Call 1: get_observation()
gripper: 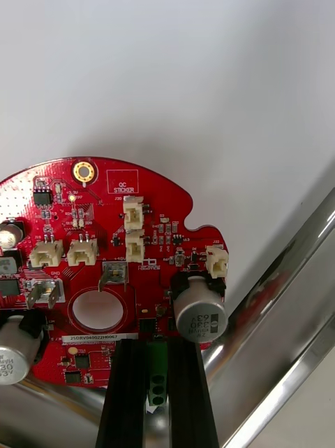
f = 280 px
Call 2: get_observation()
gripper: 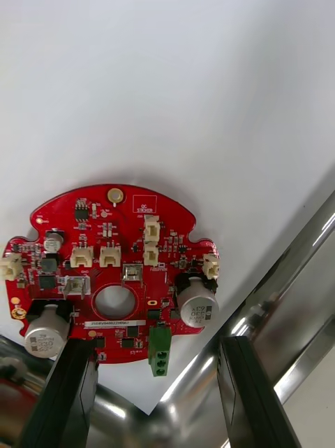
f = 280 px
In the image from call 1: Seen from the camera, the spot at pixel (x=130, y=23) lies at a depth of 4.1 in.
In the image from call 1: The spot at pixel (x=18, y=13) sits 4.0 in from the camera.
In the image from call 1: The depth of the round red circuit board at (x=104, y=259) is 3.6 in.
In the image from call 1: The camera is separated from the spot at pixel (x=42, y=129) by 4.3 in.
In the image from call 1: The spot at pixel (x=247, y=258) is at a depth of 5.2 in.
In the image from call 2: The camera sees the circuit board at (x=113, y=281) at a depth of 4.7 in.
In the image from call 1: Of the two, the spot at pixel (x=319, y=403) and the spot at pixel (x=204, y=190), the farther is the spot at pixel (x=319, y=403).
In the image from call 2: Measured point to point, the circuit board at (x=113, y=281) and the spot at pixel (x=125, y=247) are 0.7 in apart.
